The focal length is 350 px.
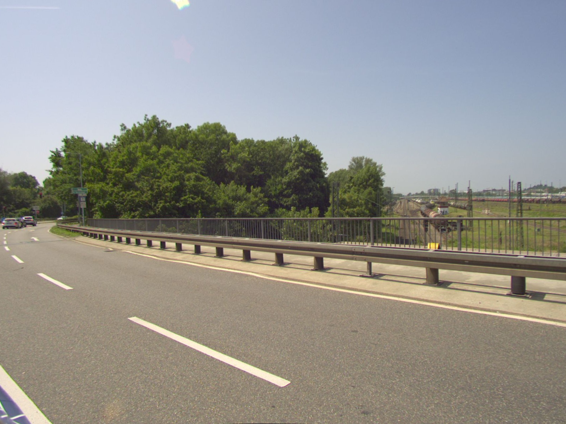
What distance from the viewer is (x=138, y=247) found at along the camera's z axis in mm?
14448

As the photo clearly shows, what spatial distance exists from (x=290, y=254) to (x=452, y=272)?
4419 millimetres

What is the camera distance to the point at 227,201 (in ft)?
146

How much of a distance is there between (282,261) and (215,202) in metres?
40.5

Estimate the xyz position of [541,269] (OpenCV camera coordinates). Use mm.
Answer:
(3820, 823, 5395)

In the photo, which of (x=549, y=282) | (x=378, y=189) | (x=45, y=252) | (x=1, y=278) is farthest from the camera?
(x=378, y=189)

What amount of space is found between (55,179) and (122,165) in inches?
645

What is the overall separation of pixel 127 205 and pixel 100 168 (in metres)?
11.3

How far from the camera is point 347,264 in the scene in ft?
28.0

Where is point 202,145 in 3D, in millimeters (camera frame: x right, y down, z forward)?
(-15611, -12414, 67465)

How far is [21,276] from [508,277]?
10094 millimetres

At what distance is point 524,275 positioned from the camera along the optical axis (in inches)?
226

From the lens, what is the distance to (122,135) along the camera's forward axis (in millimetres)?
56118

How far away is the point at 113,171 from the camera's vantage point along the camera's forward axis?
4082 centimetres

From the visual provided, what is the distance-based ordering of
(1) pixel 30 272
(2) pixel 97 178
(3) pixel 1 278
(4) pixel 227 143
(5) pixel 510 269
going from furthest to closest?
(4) pixel 227 143
(2) pixel 97 178
(1) pixel 30 272
(3) pixel 1 278
(5) pixel 510 269

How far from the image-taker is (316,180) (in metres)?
65.8

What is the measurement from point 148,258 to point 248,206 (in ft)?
115

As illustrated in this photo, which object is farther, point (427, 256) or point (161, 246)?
point (161, 246)

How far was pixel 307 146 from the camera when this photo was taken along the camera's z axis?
6867 cm

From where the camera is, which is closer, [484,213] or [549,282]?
[549,282]

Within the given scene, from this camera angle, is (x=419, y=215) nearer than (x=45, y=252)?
Yes

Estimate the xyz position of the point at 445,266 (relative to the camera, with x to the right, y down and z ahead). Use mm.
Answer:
(3000, 974, 6666)

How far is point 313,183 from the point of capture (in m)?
63.4
